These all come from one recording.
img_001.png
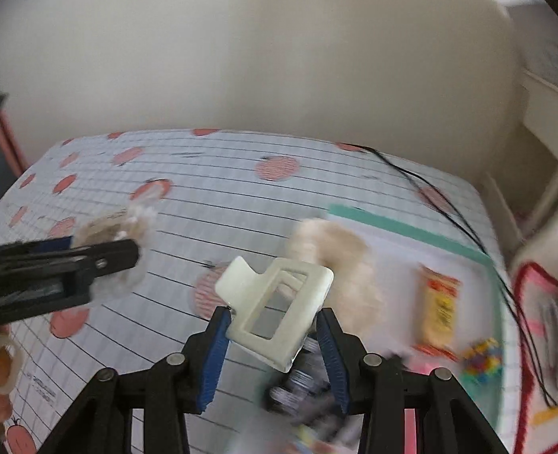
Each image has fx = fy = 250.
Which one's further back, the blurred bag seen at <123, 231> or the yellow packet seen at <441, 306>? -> yellow packet
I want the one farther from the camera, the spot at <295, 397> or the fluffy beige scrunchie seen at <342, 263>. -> fluffy beige scrunchie seen at <342, 263>
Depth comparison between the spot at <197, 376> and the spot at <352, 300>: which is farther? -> spot at <352, 300>
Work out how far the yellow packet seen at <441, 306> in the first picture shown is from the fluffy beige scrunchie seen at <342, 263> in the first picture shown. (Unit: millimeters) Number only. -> 111
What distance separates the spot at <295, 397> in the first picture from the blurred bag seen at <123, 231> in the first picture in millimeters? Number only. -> 160
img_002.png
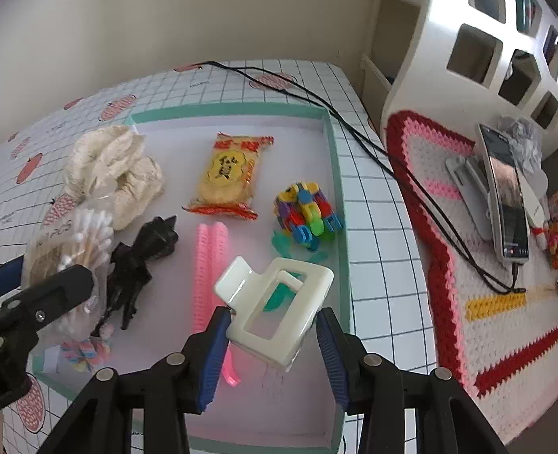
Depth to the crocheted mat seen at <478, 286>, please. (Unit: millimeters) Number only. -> 179
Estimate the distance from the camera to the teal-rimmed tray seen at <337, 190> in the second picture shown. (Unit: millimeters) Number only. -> 185
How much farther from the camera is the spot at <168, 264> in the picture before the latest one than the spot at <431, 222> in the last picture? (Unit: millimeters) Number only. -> 39
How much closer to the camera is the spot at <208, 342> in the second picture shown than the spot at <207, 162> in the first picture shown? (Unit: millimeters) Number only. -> 304
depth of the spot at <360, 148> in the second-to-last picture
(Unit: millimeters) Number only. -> 425
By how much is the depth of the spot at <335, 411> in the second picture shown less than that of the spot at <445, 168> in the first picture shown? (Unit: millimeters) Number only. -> 341
